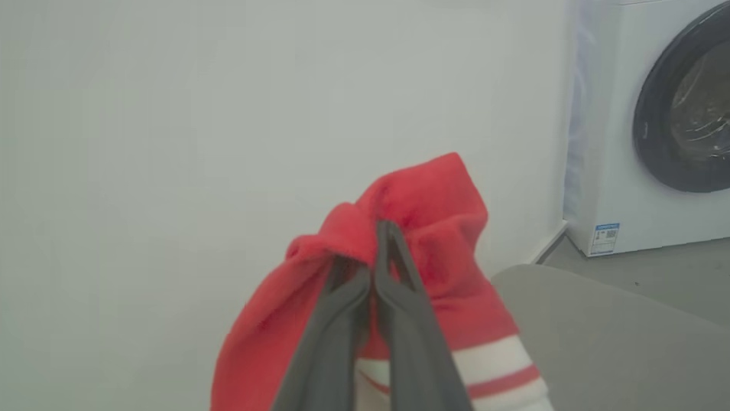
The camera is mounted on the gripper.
1. How far into the scene is the spot at pixel (61, 193), counting from the camera? [millimeters]
346
2. How far into the scene is the washing machine located at (714, 94), counting from the camera? [millimeters]
762
3. How far into the scene is the spot at pixel (241, 54), counting from the camera? [millimeters]
405
4. How far into the scene is the spot at pixel (44, 91), counting from the camera? [millimeters]
323
